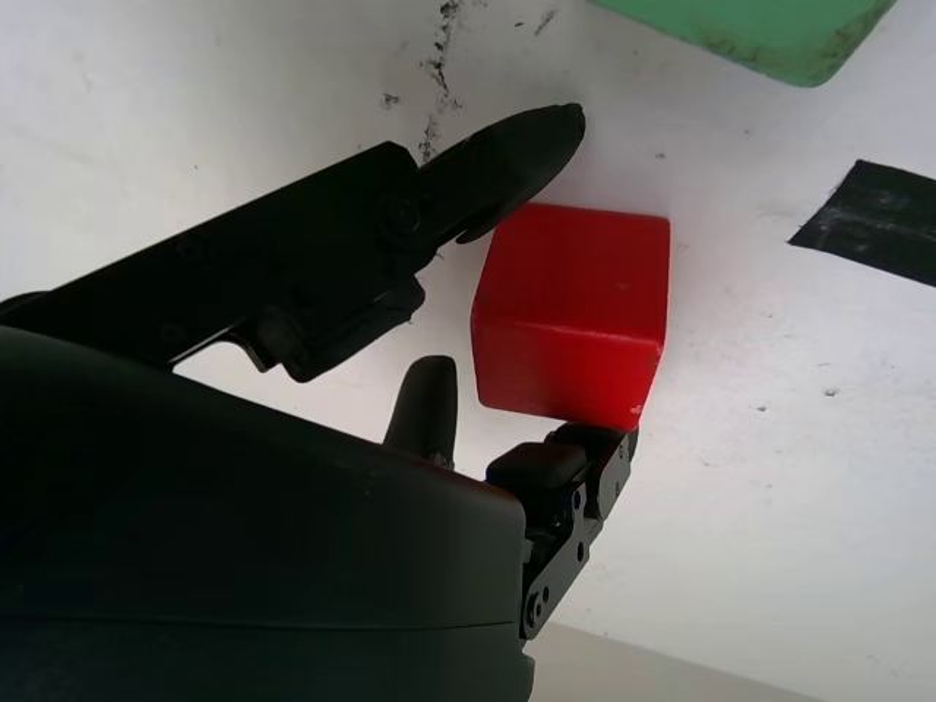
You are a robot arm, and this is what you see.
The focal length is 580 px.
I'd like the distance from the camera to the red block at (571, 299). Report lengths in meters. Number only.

0.148

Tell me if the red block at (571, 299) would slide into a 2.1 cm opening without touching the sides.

no

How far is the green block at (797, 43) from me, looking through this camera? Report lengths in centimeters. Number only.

7.7

